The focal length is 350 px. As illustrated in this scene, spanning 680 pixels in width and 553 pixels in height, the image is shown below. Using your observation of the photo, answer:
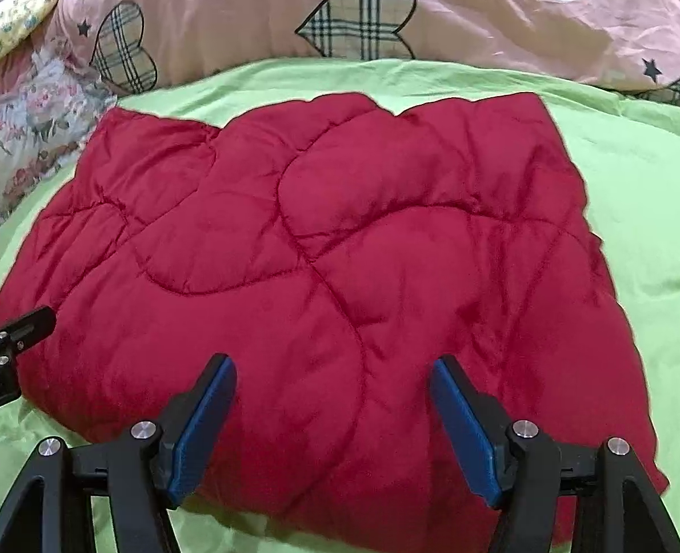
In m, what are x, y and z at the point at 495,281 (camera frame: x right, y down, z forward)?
(0.076, 0.003, 0.161)

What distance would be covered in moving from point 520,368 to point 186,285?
0.544 feet

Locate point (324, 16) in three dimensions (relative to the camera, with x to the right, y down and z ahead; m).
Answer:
(-0.021, -0.397, 0.434)

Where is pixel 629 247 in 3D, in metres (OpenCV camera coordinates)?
(0.271, -0.024, 0.246)

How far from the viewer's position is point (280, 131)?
0.256 m

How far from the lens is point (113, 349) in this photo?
15.6 centimetres

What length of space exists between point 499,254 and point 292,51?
1.656 feet

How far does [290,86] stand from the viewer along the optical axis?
488 millimetres

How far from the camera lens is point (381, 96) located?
1.517 feet

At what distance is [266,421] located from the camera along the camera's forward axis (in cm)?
13.3

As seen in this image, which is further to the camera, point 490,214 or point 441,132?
point 441,132

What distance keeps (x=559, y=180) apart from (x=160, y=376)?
0.256 metres

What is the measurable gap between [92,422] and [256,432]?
0.399 feet

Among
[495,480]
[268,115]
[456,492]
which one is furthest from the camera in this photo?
[268,115]

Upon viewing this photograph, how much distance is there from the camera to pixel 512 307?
151mm

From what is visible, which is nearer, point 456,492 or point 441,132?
point 456,492

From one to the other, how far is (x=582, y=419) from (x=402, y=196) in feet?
0.490

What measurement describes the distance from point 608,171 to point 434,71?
289 millimetres

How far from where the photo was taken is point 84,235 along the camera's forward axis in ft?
0.729

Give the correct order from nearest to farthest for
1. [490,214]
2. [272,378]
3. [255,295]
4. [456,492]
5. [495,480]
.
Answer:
[495,480] < [456,492] < [272,378] < [255,295] < [490,214]

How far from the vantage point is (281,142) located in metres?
0.247

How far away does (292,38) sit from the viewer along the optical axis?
1.539ft
